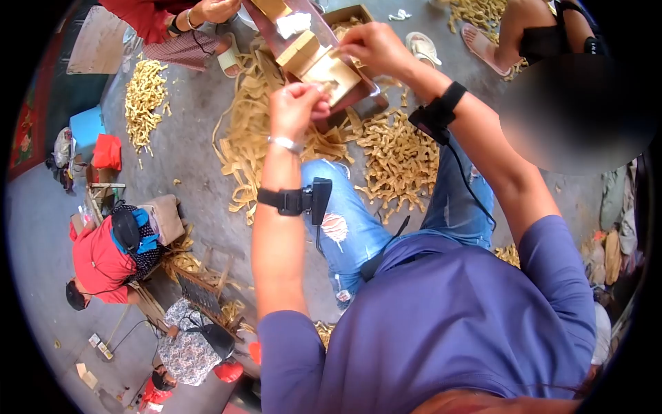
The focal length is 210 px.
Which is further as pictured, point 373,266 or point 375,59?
point 373,266

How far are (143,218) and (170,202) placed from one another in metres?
0.203

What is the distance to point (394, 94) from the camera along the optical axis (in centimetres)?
66.4

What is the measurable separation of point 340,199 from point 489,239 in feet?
1.164

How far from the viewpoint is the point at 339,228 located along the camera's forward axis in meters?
0.370

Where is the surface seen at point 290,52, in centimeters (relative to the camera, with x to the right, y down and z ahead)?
(-5.9, -23.4, 26.3)

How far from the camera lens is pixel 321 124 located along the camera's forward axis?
0.678 meters

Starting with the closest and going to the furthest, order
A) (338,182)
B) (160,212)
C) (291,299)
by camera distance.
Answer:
(291,299)
(338,182)
(160,212)

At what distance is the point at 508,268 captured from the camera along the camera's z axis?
0.566ft

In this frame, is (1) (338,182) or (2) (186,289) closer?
(1) (338,182)

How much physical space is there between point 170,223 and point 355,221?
1.120 meters

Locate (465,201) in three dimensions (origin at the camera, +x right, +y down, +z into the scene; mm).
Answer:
(257, -4, 337)

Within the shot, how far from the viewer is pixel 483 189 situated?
0.322 metres

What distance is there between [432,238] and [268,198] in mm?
314

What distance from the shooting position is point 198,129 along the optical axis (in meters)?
0.906

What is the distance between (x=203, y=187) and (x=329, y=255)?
36.51 inches

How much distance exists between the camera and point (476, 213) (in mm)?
336

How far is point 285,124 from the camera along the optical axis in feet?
0.883

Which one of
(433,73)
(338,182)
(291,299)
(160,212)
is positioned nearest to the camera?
(433,73)

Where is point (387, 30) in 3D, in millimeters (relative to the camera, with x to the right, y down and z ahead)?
(80, -234, 206)

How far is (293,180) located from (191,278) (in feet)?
3.159

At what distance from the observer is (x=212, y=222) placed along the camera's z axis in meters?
1.102

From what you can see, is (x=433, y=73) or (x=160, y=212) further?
(x=160, y=212)
